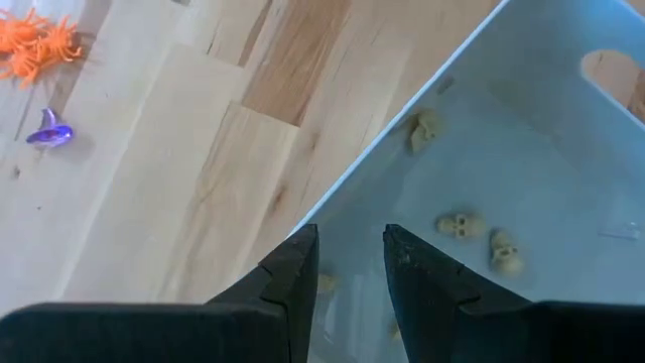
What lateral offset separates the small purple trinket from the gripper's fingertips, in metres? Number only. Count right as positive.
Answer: -0.169
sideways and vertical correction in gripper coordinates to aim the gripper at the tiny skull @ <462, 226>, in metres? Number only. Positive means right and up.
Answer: 0.068, -0.030
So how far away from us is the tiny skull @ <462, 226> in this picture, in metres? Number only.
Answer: 0.185
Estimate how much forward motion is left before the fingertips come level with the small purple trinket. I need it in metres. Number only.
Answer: 0.091
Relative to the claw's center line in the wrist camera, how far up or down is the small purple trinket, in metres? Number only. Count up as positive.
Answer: 0.019
